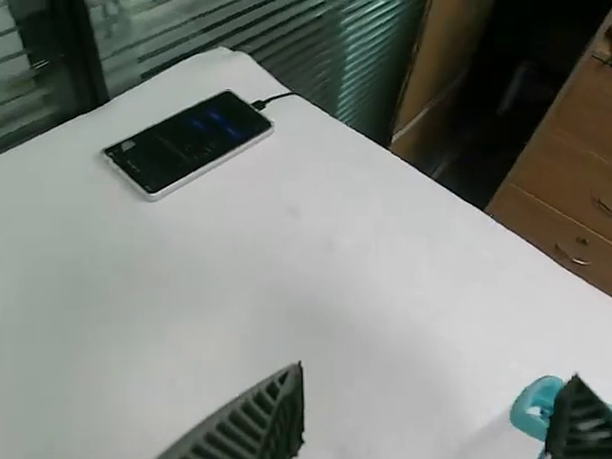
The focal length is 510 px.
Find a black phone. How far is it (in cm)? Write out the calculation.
Pixel: (188, 141)
Endpoints: (126, 174), (256, 110)
Size in the image = sqrt((256 - 126)^2 + (174 - 110)^2) = 145 px
True size ≈ 13.4 cm
Depth = focal length * true size / size in the image = 510 * 13.4 / 145 = 47.1 cm
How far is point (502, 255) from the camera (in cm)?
47.0
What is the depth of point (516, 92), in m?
1.33
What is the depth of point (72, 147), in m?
0.42
